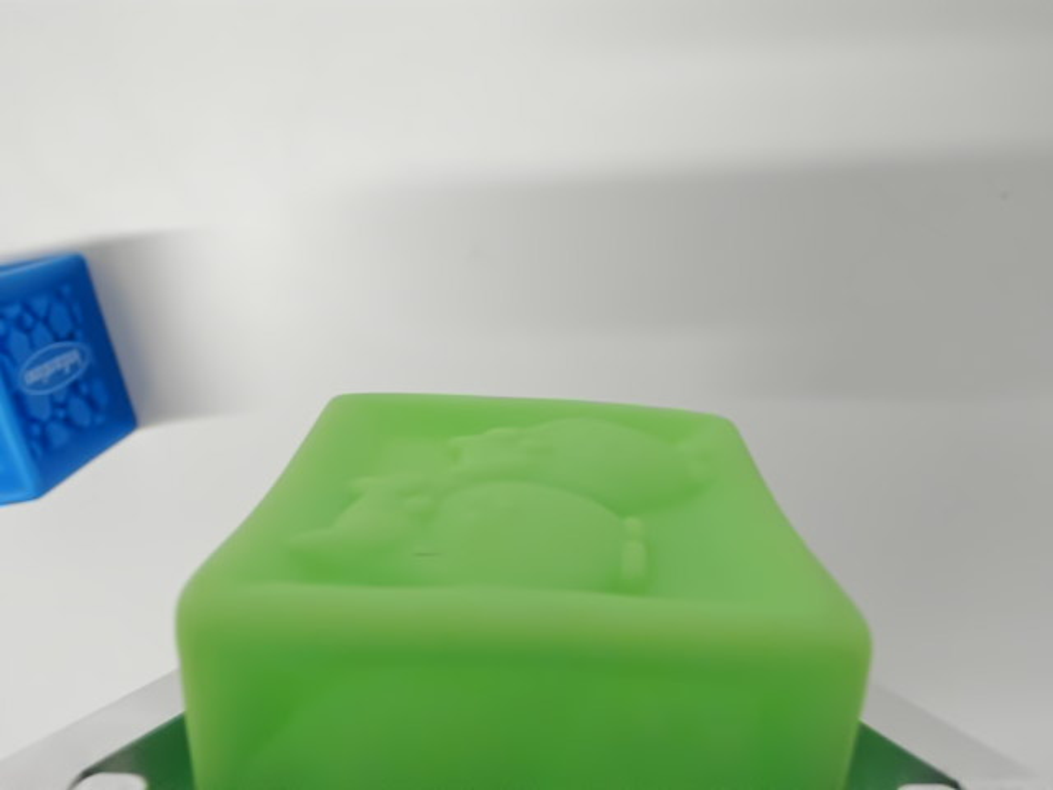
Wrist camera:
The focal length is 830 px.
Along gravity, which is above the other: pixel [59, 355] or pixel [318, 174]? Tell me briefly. The one that's higher is pixel [59, 355].
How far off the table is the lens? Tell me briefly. The camera is 236mm above the table.
